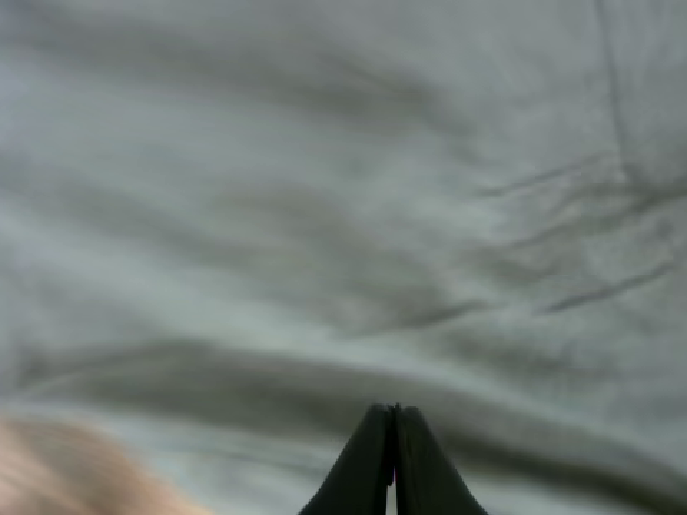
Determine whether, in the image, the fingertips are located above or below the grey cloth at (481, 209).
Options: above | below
below
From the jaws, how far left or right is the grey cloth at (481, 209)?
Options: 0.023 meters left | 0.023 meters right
0.023 meters right
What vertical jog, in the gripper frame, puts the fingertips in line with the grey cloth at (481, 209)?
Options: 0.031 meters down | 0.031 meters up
0.031 meters up
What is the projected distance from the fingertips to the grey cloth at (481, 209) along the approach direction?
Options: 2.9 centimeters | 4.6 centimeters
4.6 centimeters
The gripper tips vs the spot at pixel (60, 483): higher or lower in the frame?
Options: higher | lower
higher
